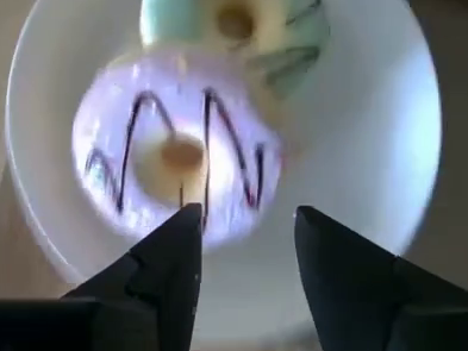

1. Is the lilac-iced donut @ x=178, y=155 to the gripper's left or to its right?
left
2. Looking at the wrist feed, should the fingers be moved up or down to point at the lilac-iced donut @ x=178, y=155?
up
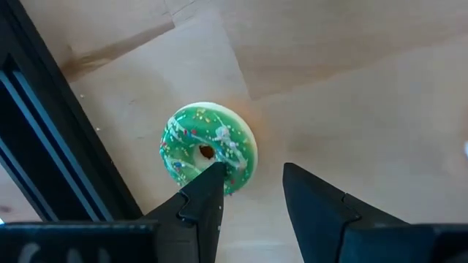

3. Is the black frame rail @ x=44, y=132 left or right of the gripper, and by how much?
left 0.115 meters
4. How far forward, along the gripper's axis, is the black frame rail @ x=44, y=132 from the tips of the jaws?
~0.024 meters
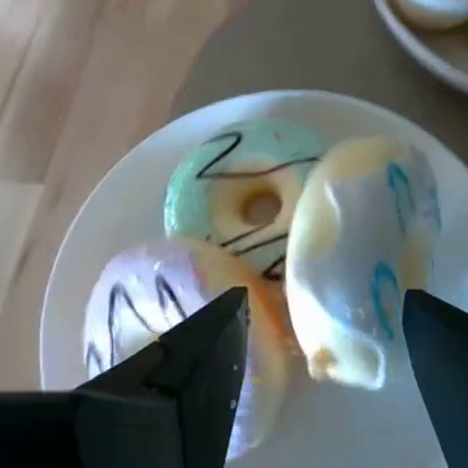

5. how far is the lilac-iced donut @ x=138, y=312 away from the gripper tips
~0.070 meters
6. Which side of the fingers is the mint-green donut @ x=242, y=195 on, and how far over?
left 0.033 meters
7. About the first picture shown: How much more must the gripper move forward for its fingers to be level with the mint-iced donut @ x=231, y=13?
~0.081 meters
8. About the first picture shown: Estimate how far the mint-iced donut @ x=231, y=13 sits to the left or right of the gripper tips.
left 0.006 meters
